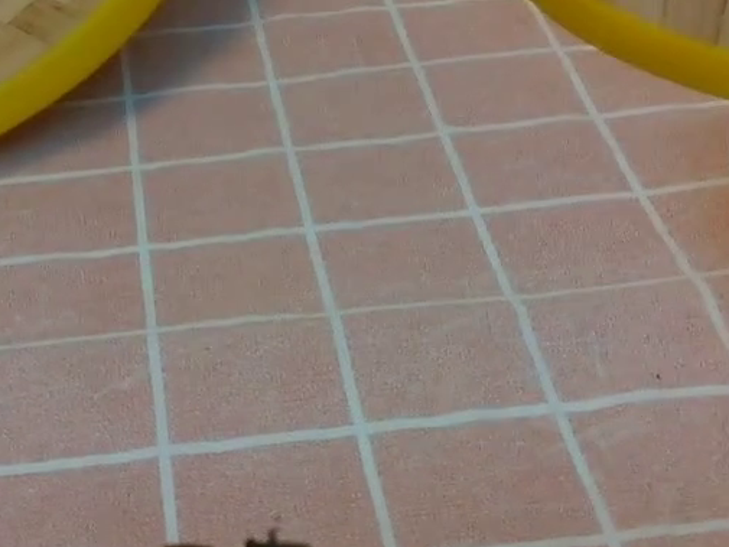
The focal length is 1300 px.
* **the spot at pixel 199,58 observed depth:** 43 centimeters
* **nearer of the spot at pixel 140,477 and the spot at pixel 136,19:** The spot at pixel 140,477
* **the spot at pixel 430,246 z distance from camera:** 36 centimeters
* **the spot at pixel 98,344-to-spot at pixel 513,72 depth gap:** 10 centimeters
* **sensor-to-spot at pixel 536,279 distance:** 35 centimeters
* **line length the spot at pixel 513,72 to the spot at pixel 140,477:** 20 centimeters
